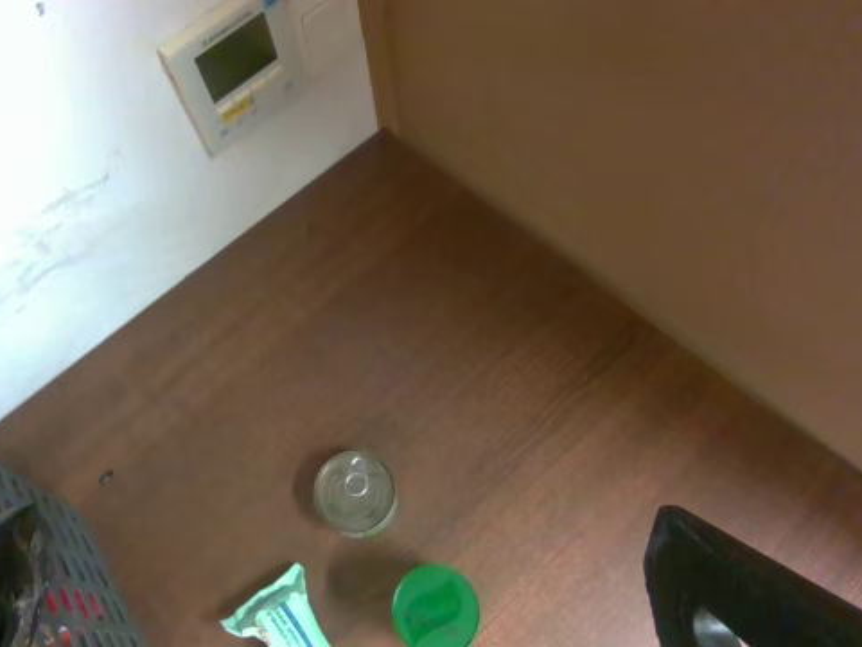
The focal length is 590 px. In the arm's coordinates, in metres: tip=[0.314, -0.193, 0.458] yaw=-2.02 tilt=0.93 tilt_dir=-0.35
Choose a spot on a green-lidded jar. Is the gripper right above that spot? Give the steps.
Green-lidded jar: at (435, 599)
Spot straight below the gripper: (425, 612)
Error right in the image ≈ 0.008 m
Error up in the image ≈ 0.008 m
Image right, in the arm's axes = (cos(yaw), sin(yaw)) = (cos(-2.02), sin(-2.02)) = (-0.434, -0.901)
Image up, in the arm's axes = (-sin(yaw), cos(yaw)) = (0.901, -0.434)
Move = error right * image right + error up * image up = 0.008 * (-0.434, -0.901) + 0.008 * (0.901, -0.434) = (0.004, -0.011) m
New position = tip + move = (0.314, -0.193) + (0.004, -0.011) = (0.318, -0.204) m
Distance to move = sqrt(0.004^2 + (-0.011)^2) = 0.012 m
Lined up (within 0.02 m)? 0.012 < 0.02, so yes
